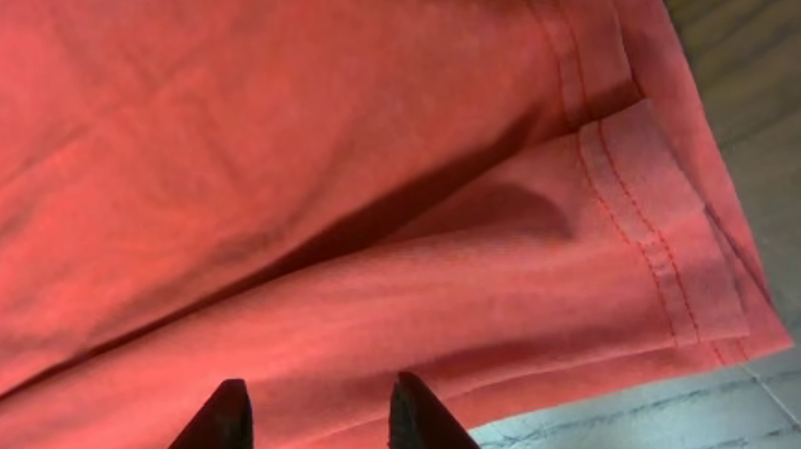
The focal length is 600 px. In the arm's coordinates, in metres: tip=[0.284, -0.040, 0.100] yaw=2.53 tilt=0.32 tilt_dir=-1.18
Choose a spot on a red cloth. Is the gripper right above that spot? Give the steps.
Red cloth: at (255, 127)
Spot straight below the gripper: (401, 242)
Gap right in the image ≈ -0.053 m
Gap up in the image ≈ 0.031 m
Image right, in the arm's axes = (cos(yaw), sin(yaw)) = (cos(2.53), sin(2.53)) = (-0.819, 0.574)
Image up, in the arm's axes = (-sin(yaw), cos(yaw)) = (-0.574, -0.819)
Move = gap right × image right + gap up × image up = -0.053 × (-0.819, 0.574) + 0.031 × (-0.574, -0.819) = (0.026, -0.056) m
New position = tip + move = (0.284, -0.040) + (0.026, -0.056) = (0.310, -0.096) m
Distance to move = √(0.026² + (-0.056)²) = 0.062 m
Lined up (within 0.02 m)? 0.062 ≥ 0.02, so no
